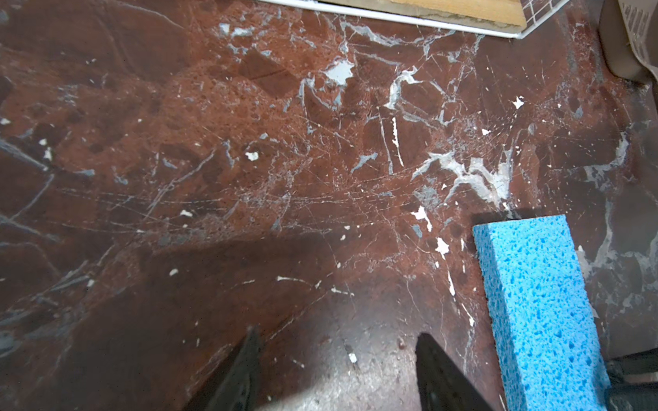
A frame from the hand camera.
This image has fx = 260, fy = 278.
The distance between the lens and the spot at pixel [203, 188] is 13.6 cm.
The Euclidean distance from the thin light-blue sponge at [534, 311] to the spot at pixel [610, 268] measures 11.2 cm.
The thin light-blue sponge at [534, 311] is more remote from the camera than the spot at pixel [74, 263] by 5.1 cm.
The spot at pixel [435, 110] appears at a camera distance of 18.8 cm.
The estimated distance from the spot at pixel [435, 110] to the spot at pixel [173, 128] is 16.6 cm.
